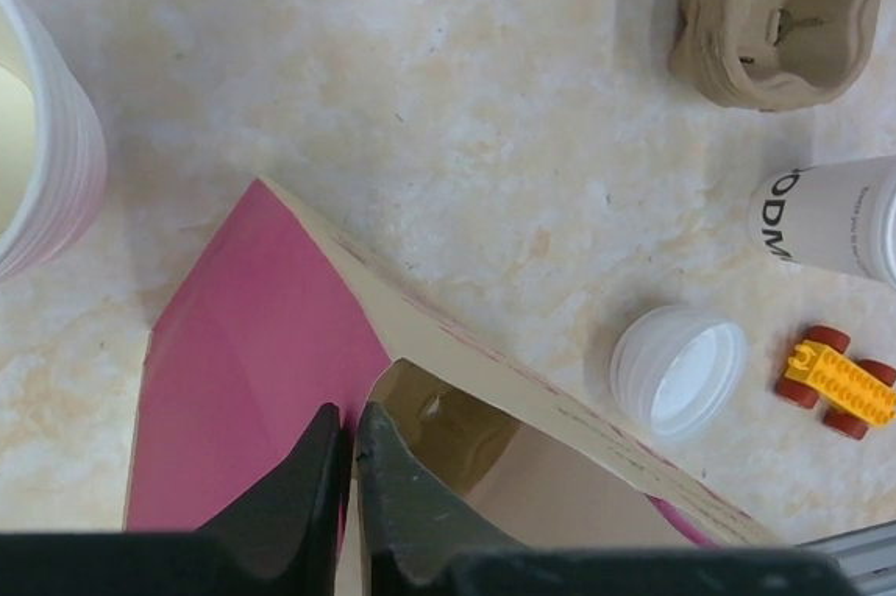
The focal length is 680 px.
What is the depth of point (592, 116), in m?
0.437
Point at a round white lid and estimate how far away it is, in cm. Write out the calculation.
Location: (676, 362)
Edge pixels: (646, 426), (703, 311)
Span in the image = sqrt((703 - 646)^2 + (426 - 311)^2) = 128 px
Actual span: about 8.4 cm
Distance = focal length * actual span / span in the image = 680 * 8.4 / 128 = 44.6 cm
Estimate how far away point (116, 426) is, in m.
0.394
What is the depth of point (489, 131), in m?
0.419
